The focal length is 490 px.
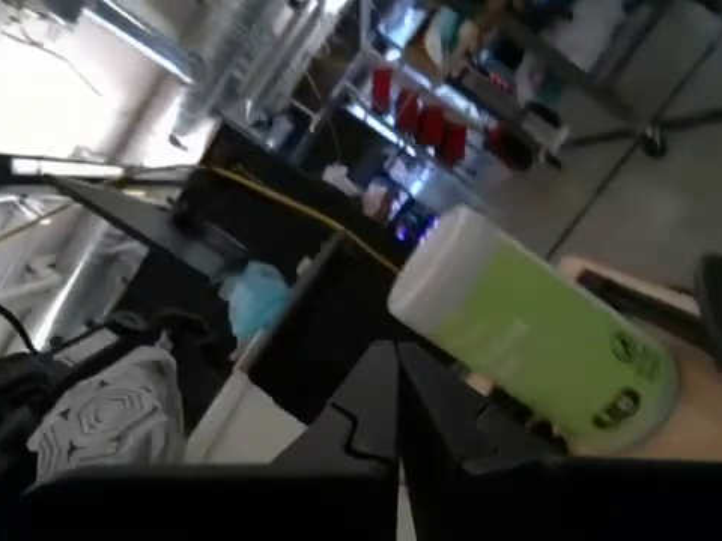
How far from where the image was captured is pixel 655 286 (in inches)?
18.46

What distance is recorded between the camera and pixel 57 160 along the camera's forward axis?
2.504 meters

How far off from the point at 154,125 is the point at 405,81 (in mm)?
2567

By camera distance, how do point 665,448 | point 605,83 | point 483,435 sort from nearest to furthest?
point 483,435 < point 665,448 < point 605,83

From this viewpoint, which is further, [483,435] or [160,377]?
[160,377]

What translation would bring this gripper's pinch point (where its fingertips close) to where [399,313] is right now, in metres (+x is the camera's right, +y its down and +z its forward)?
(0.022, 0.014, 0.273)

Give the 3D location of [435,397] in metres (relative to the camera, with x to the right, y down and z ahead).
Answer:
(0.012, 0.020, 0.076)

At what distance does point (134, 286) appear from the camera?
2.520 meters

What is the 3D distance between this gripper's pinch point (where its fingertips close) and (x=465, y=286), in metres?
0.252

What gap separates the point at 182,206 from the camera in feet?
3.911

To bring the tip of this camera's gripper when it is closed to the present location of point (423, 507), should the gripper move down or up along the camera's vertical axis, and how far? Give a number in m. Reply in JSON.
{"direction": "down", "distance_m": 0.021}

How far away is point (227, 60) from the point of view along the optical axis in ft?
14.861

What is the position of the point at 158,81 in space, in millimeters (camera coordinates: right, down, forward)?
(-1835, -1712, 4362)

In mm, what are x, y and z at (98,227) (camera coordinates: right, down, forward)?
(-2510, -411, 4583)

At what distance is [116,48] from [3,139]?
1.068 meters

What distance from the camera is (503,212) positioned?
140.70 inches

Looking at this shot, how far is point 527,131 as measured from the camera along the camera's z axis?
3181mm

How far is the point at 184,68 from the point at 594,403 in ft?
14.476

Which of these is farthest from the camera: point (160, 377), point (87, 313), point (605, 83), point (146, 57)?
point (87, 313)

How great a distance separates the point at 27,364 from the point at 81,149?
159.32 inches

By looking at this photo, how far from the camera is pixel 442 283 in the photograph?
354 mm

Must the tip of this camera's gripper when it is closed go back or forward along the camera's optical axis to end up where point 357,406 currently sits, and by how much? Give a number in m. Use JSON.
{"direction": "back", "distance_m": 0.038}

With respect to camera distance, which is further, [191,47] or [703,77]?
[191,47]

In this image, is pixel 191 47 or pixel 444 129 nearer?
pixel 191 47

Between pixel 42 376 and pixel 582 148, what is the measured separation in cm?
309.0

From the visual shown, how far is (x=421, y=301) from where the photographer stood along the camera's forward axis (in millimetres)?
362

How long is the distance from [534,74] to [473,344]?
2707mm
